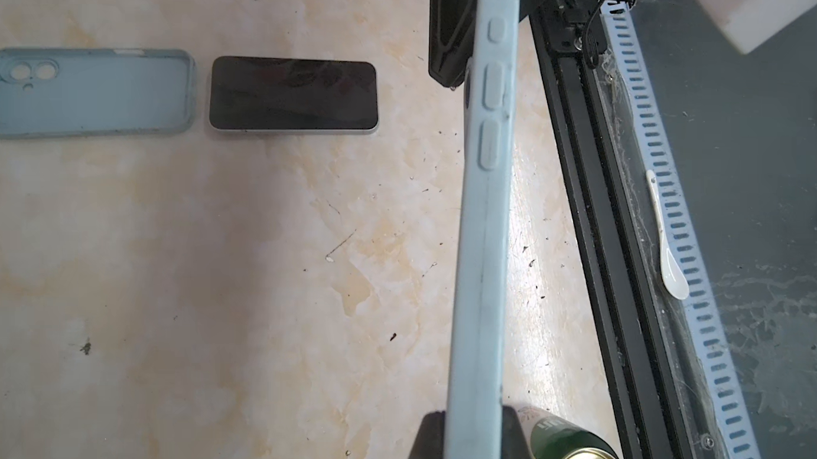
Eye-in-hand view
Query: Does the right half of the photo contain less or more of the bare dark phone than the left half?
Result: less
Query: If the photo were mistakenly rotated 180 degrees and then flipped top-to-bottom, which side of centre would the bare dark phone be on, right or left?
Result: right
